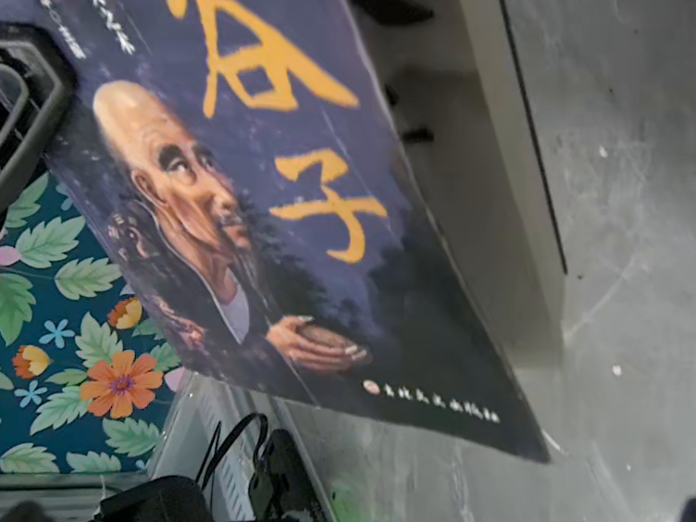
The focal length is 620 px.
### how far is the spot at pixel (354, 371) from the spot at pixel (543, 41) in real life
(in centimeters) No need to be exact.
27 centimeters.

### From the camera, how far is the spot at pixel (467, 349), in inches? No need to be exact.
6 inches.

